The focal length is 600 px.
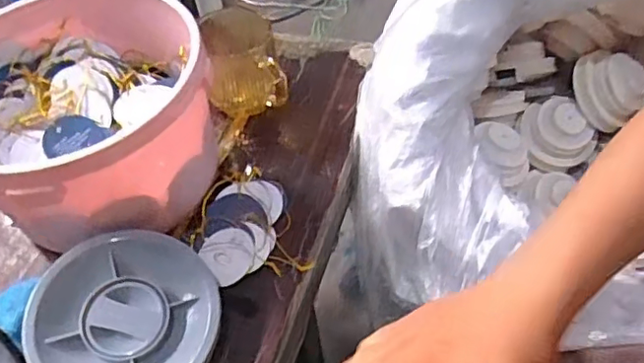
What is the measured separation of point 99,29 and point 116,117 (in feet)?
0.331

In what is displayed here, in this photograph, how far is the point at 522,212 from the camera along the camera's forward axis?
51.3cm

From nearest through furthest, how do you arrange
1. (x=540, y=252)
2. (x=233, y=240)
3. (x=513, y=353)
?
(x=513, y=353), (x=540, y=252), (x=233, y=240)

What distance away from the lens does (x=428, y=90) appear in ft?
1.708

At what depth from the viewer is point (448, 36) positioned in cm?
52.2

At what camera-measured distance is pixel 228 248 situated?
1.657 feet

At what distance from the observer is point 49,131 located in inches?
20.71

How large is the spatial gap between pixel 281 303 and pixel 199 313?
2.59 inches

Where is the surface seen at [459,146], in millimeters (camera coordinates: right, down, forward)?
(122, -31, 531)

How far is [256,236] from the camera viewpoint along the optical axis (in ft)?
1.671

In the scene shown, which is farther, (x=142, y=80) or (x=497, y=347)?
(x=142, y=80)

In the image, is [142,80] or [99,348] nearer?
[99,348]

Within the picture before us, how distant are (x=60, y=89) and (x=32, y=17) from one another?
75 millimetres

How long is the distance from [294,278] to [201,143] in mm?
138

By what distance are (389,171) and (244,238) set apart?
0.140m

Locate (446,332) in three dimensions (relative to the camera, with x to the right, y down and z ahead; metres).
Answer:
(0.063, 0.077, 0.299)

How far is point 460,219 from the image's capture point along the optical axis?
517mm

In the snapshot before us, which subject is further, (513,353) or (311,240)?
(311,240)

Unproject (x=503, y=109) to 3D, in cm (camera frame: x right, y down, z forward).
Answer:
(19.9, -7.8, 65.4)

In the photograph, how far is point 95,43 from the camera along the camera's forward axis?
0.583 m

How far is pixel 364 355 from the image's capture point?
0.324m

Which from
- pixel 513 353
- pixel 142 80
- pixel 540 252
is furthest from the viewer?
pixel 142 80

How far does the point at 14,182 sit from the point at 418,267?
1.112 ft
